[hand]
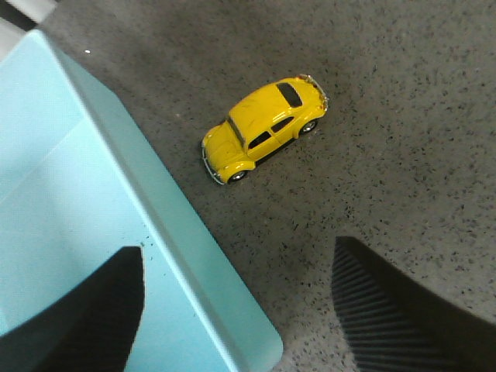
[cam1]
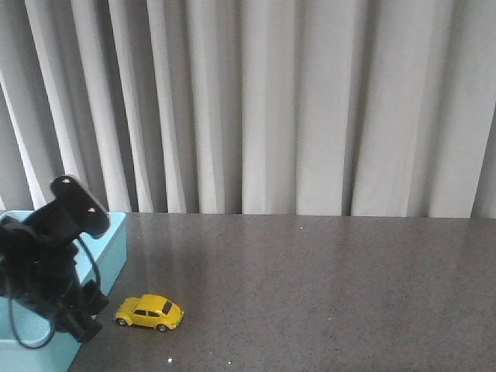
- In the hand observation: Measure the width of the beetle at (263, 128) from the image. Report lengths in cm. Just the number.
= 4.7
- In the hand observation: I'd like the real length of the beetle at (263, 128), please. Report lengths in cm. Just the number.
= 11.2
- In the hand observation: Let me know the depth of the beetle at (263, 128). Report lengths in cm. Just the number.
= 28.0
